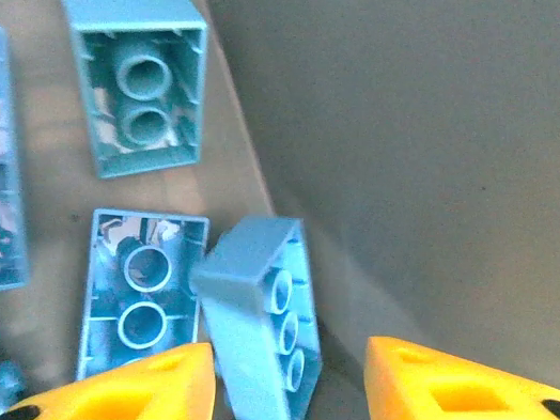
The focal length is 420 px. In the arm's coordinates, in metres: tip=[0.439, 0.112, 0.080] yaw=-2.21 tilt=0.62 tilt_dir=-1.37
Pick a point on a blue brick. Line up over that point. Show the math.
Blue brick: pixel (251, 283)
Going straight down, the gripper lands at: (215, 303)
Gap right in the image ≈ -0.002 m
Gap up in the image ≈ 0.014 m
Image right, in the arm's axes = (cos(yaw), sin(yaw)) = (cos(-2.21), sin(-2.21)) = (-0.597, -0.803)
Image up, in the arm's axes = (-sin(yaw), cos(yaw)) = (0.803, -0.597)
Move = gap right × image right + gap up × image up = -0.002 × (-0.597, -0.803) + 0.014 × (0.803, -0.597) = (0.012, -0.007) m
Target = tip + move = (0.439, 0.112) + (0.012, -0.007) = (0.451, 0.105) m
Distance to move = √(0.012² + (-0.007)²) = 0.014 m
Already lined up (within 0.02 m)? 0.014 < 0.02, so yes
